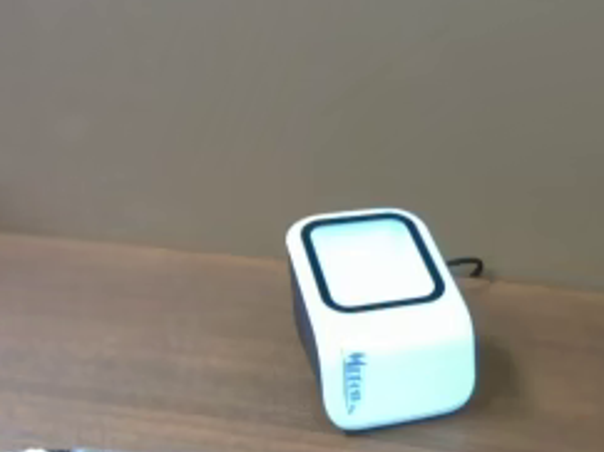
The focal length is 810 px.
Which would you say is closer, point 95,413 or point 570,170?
point 95,413

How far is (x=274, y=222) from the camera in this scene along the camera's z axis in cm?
68.5

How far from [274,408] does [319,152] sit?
0.240 m

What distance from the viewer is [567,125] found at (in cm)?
56.8

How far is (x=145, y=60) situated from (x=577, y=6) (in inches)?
13.16

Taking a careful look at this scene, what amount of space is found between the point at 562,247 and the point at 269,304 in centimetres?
22.7

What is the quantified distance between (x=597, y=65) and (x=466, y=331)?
230 mm

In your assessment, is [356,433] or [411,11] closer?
[356,433]

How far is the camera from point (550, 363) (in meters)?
0.499

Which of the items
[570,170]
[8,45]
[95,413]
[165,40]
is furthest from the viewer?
[8,45]

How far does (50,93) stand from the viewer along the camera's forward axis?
2.357 ft

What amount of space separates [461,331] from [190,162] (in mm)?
327

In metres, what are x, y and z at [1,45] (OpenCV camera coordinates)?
(-0.233, -0.141, 0.719)

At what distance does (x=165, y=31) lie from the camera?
0.661 metres

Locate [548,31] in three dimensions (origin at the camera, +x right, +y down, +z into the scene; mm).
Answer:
(171, -136, 551)

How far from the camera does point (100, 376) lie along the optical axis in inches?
20.67

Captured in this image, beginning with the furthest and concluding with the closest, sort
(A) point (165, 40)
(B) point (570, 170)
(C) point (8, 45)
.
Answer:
1. (C) point (8, 45)
2. (A) point (165, 40)
3. (B) point (570, 170)

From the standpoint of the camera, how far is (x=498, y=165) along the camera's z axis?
598 mm

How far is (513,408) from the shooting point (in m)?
0.453

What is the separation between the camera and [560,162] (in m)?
0.579

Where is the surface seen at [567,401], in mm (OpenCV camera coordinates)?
(159, 104, 457)

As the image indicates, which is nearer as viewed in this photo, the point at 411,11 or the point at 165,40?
the point at 411,11

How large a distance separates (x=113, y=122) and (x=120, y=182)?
5.0 cm
